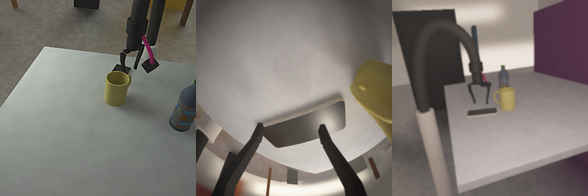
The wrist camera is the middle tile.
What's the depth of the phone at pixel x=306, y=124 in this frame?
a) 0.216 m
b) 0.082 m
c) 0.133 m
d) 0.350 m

c)

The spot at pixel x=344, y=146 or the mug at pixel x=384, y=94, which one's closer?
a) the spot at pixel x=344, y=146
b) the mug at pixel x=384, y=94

b)

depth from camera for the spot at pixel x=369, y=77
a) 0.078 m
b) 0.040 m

a)

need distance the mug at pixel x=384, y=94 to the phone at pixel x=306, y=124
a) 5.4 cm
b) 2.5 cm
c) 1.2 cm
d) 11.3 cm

d)

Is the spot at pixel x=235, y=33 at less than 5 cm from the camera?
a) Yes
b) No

b)

